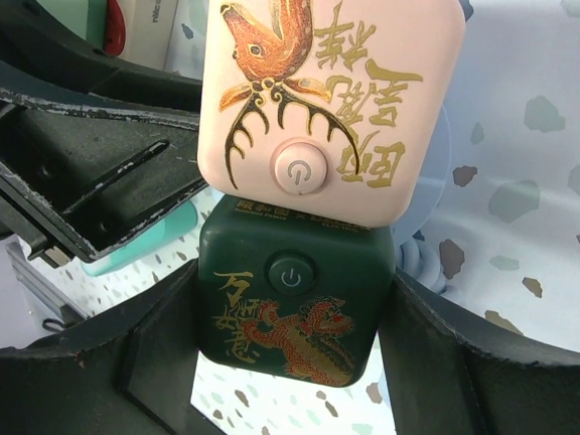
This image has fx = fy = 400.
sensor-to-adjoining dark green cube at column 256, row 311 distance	12 cm
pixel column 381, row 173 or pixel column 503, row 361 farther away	pixel column 381, row 173
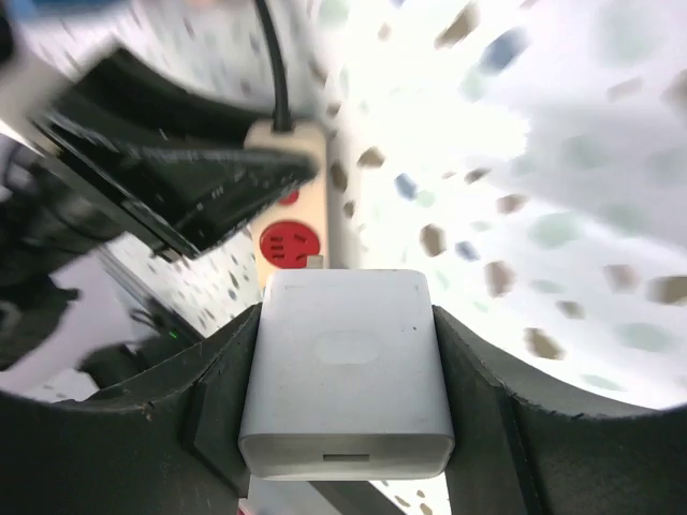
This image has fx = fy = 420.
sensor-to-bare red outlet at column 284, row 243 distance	26 cm
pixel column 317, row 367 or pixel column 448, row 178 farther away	pixel column 448, row 178
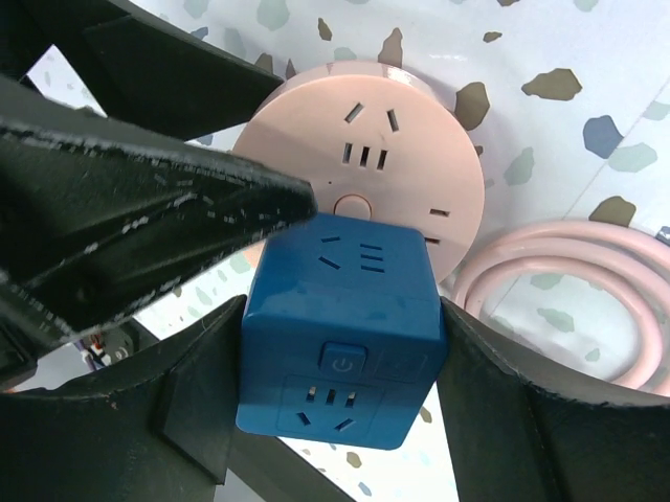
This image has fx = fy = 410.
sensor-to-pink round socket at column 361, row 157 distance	15 cm
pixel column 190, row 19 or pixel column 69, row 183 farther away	pixel column 190, row 19
